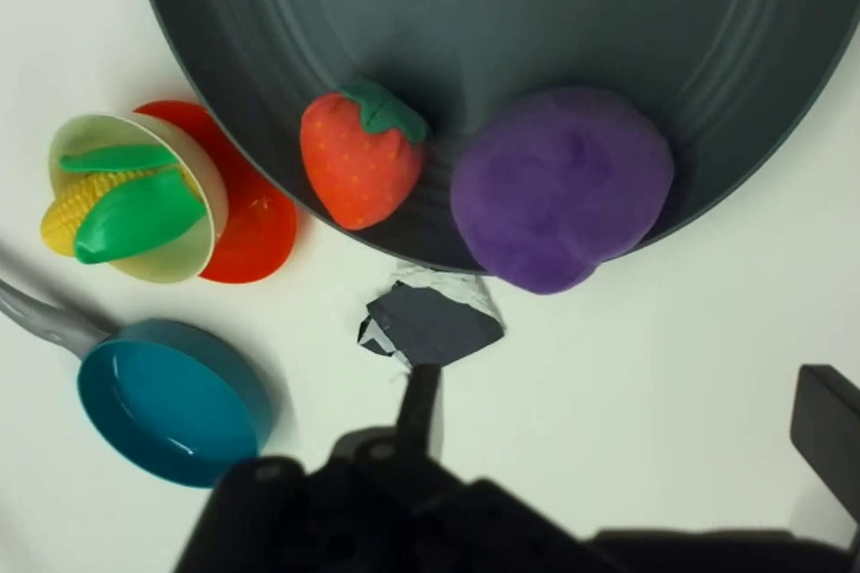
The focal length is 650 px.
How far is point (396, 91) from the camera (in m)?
0.276
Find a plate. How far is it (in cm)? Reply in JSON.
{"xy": [576, 25], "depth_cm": 25.2}
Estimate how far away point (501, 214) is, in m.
0.232
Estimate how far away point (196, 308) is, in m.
0.367
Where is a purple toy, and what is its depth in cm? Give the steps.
Position in the image: (559, 181)
Endpoints: (480, 264), (635, 109)
Size in pixels = sqrt((635 - 480)^2 + (264 - 109)^2) = 219 px
Real size: about 7.9 cm
Depth = focal length * real size / size in pixels = 650 * 7.9 / 219 = 23.4 cm
